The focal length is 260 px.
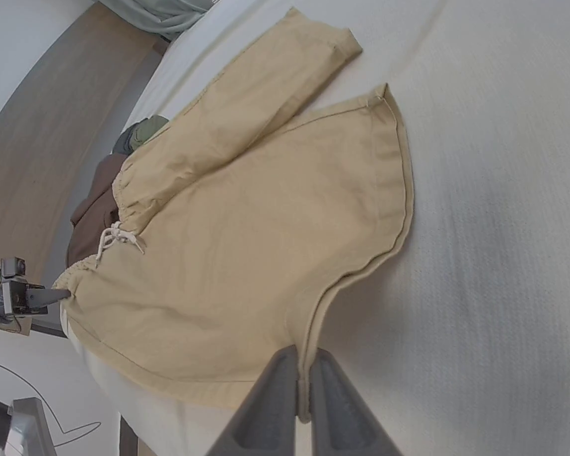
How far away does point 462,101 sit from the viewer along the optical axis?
142mm

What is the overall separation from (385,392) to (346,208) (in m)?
0.119

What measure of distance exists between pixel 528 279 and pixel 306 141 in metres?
0.191

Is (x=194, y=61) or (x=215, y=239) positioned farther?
(x=194, y=61)

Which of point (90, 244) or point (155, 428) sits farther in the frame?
point (90, 244)

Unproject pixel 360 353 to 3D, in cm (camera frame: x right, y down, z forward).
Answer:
(4.3, 7.4, 13.9)

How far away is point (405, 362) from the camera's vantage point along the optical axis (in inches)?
4.79

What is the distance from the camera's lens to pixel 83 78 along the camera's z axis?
2.706 ft

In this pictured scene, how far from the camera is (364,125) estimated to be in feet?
0.623

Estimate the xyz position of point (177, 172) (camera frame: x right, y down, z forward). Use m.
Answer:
(-0.143, -0.072, 0.324)

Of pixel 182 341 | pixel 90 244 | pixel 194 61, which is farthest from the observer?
pixel 194 61

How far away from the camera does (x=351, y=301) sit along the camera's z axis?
0.153 meters

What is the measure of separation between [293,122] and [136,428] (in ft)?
1.349

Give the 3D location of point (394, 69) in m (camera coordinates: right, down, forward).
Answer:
(0.094, -0.137, 0.188)

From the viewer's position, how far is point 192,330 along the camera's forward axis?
0.212m

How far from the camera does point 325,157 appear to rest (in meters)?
0.198

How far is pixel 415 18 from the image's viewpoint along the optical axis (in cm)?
19.0

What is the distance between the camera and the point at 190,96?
1.617 feet

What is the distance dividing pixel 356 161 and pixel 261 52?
0.287 meters

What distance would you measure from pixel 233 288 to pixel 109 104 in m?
1.162

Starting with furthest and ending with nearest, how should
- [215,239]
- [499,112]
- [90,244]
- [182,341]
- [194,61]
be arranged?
[194,61] → [90,244] → [215,239] → [182,341] → [499,112]

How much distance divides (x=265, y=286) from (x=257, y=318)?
0.92 inches

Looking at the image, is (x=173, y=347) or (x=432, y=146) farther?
(x=173, y=347)
